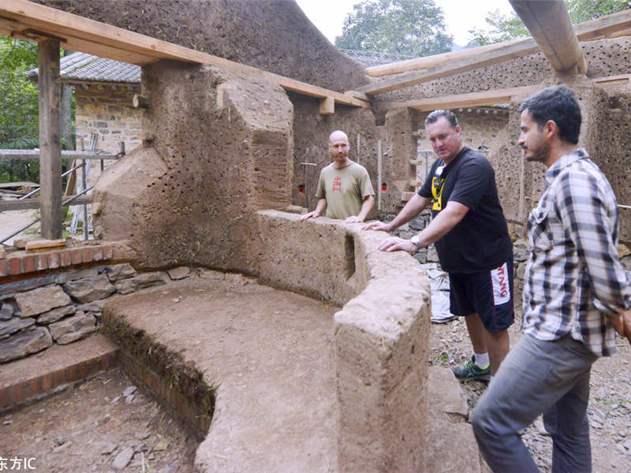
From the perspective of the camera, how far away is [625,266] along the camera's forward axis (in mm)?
4936

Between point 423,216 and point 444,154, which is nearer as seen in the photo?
point 444,154

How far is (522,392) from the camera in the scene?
144 cm

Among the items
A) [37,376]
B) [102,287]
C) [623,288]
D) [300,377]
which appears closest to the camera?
[623,288]

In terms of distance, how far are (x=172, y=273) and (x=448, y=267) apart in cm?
264

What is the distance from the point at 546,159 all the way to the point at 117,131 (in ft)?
31.9

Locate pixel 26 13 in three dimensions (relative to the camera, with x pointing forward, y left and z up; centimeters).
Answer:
(287, 198, 153)

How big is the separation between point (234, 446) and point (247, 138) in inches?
105

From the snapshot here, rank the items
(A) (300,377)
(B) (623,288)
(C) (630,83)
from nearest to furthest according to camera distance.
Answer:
(B) (623,288) → (A) (300,377) → (C) (630,83)

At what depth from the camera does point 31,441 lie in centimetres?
268

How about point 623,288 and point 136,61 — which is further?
point 136,61

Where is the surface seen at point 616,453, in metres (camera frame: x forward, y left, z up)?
(2.74, -2.03, -1.47)

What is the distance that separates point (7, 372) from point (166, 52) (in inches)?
111

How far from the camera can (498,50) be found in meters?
4.53

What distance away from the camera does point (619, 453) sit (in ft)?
8.98

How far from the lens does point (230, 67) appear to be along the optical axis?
13.5 feet

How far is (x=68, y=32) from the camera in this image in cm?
319

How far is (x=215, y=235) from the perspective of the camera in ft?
13.2

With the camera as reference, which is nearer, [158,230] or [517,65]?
[158,230]

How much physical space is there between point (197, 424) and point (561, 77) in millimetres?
5143

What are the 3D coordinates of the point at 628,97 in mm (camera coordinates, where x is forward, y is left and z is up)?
(4643, -3584, 1596)

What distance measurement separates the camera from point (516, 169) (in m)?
5.39

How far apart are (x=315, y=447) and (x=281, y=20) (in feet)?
15.3
